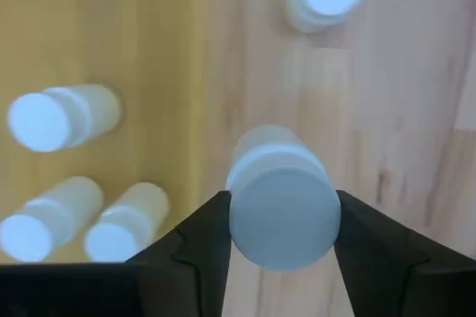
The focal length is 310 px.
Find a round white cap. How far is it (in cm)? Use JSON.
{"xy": [38, 116], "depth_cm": 17.7}
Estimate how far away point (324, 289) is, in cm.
28.9
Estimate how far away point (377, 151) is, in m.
0.255
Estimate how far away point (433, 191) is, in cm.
26.3
